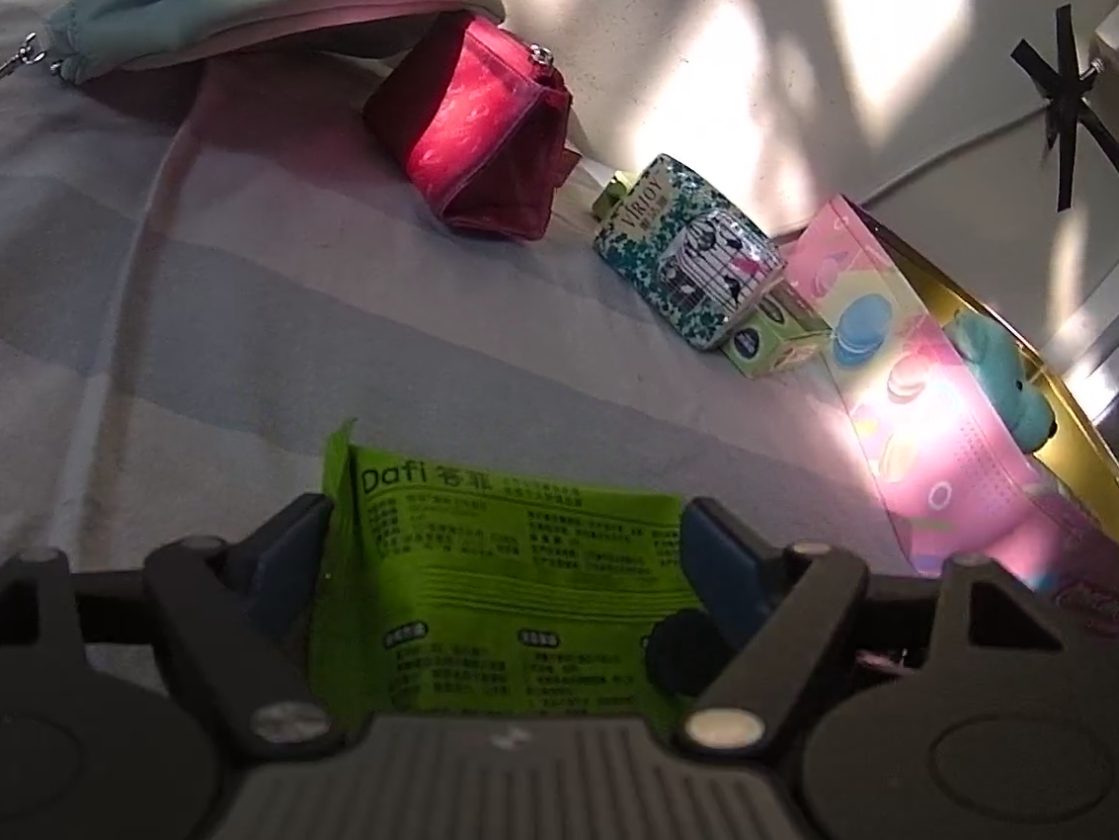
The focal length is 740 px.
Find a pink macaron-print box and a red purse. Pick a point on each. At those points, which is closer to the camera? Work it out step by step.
Pink macaron-print box: at (929, 395), depth ~ 31.5 cm
Red purse: at (485, 128), depth ~ 27.4 cm
Depths: 27.4 < 31.5
Closer: red purse
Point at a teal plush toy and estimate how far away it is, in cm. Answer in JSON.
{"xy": [1008, 385], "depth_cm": 30.2}
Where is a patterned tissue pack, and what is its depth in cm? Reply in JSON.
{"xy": [682, 257], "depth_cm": 31.9}
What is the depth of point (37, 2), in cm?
25.9
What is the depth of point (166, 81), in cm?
26.1
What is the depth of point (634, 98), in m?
0.45
